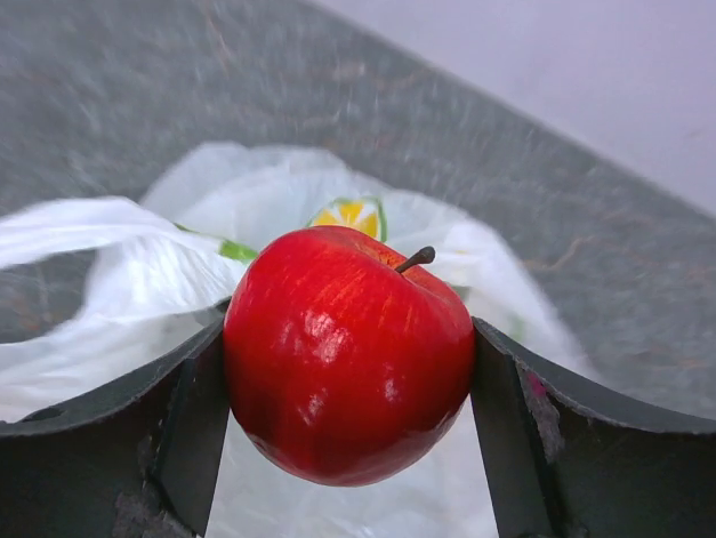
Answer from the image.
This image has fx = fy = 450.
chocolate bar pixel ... not in frame
red apple position in the image ... (348, 353)
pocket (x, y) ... not in view
